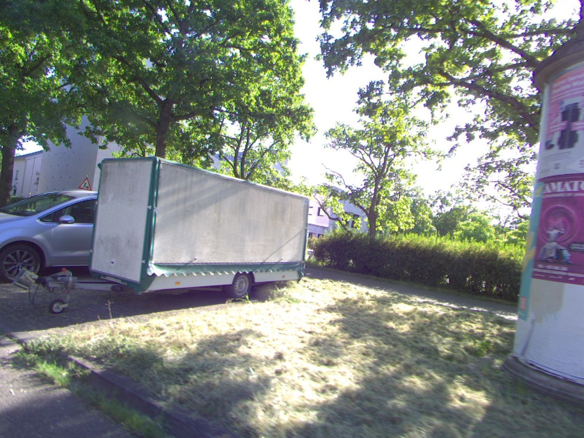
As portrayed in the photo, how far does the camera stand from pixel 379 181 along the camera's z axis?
54.5 ft

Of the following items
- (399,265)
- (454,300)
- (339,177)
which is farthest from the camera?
(339,177)

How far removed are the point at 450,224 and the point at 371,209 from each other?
49890 millimetres

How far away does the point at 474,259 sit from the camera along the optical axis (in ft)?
47.4

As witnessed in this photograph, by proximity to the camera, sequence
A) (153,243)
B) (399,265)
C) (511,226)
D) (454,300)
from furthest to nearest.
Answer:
(511,226) → (399,265) → (454,300) → (153,243)

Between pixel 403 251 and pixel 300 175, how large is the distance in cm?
675

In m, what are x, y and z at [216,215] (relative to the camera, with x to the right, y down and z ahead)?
(-1.31, -0.06, 6.67)

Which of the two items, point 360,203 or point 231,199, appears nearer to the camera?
point 231,199

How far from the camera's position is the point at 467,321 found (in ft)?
25.9

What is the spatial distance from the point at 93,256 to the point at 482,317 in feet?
26.7

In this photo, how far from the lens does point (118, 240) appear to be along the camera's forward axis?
598 cm

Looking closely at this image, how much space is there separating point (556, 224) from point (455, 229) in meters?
62.7

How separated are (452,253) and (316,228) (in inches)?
1500

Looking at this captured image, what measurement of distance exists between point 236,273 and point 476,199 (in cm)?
1301

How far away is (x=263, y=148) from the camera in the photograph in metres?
22.9

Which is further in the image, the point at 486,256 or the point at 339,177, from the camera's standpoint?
the point at 339,177

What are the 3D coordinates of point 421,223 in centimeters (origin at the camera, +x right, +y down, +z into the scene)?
(1828, 57, 5312)

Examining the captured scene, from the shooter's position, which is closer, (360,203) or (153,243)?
(153,243)

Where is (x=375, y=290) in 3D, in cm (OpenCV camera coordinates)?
(279, 229, 1254)

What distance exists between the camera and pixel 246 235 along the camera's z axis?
7339mm

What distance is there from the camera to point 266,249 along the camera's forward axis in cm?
788

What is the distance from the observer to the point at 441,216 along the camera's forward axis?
220ft

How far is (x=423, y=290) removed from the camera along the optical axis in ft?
46.4
